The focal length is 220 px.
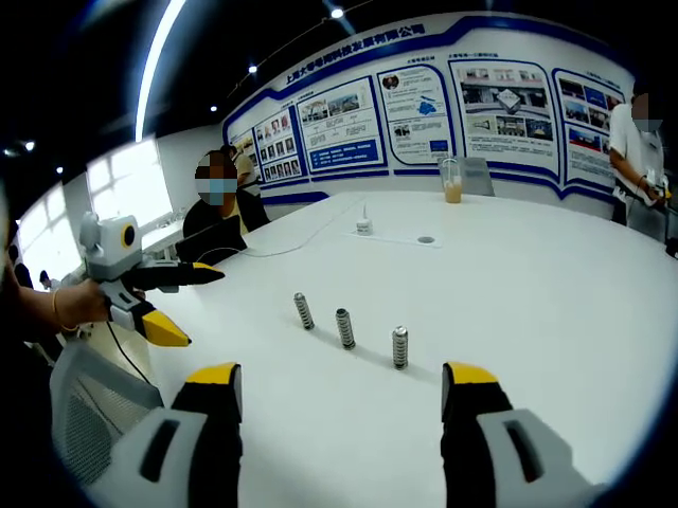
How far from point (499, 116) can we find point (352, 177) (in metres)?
1.819

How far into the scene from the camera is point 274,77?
2.359 m

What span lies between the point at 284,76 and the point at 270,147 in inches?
47.43

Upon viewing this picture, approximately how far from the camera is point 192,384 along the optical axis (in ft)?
0.254

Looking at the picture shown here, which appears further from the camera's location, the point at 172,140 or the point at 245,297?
the point at 172,140

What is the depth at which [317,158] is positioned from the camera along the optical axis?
8.901 ft

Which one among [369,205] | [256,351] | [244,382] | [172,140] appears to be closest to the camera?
[244,382]

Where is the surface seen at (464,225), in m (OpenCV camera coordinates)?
(0.341, -0.101, 0.554)

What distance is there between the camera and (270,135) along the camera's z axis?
117.36 inches

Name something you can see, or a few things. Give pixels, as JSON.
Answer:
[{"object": "person", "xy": [216, 206]}]

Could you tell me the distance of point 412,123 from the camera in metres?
1.794

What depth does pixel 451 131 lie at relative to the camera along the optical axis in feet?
5.302

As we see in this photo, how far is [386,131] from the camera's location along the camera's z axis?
2008 mm

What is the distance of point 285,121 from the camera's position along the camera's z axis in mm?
2672

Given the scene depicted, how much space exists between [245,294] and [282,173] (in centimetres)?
325.8

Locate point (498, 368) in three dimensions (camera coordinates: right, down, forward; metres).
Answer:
(0.174, 0.120, 0.183)

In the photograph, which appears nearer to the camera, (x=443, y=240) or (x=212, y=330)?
(x=212, y=330)

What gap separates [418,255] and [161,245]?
209.5cm
